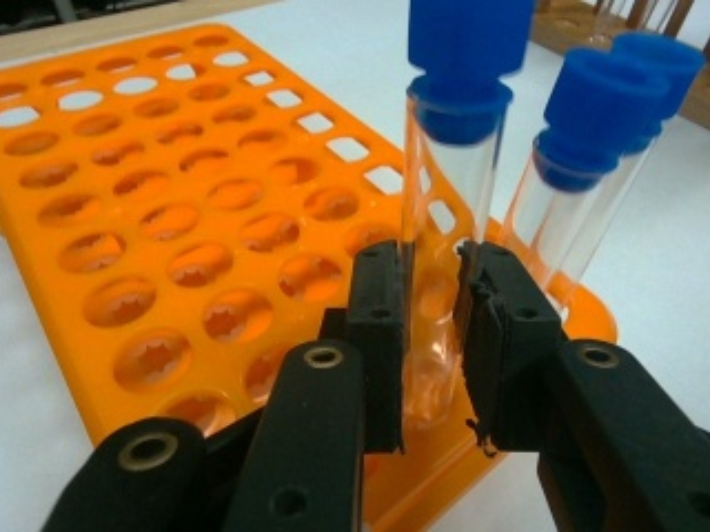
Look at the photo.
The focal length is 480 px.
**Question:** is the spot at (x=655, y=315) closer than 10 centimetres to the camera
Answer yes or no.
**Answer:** No

